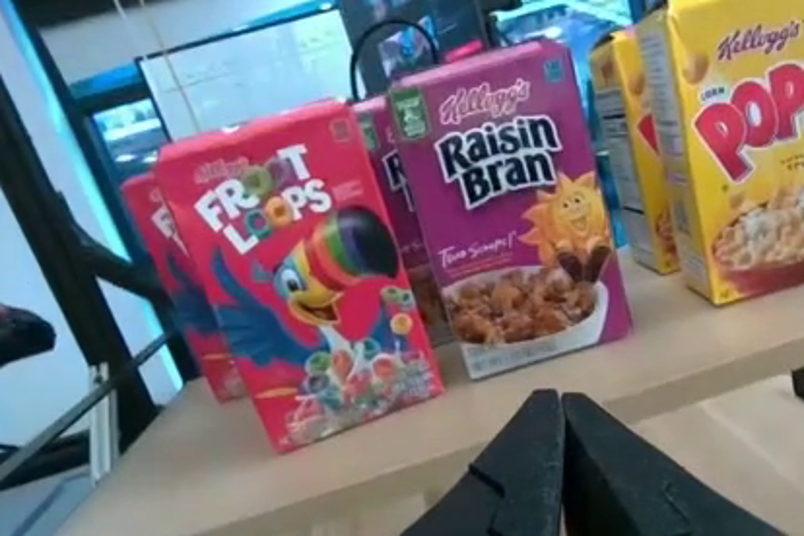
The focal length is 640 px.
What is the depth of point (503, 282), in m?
0.26
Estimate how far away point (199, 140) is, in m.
0.23
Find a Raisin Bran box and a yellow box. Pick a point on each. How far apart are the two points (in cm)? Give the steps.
Raisin Bran box: pixel (496, 148), depth ≈ 24.8 cm
Yellow box: pixel (746, 39), depth ≈ 24.4 cm
Gap in the image plane ≈ 10.5 cm
Depth gap = 24.8 - 24.4 = 0.4 cm
Total distance = √(gap in the image plane² + depth gap²) = √(10.5² + 0.4²) = 10.5 cm
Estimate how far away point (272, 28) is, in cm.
242.9
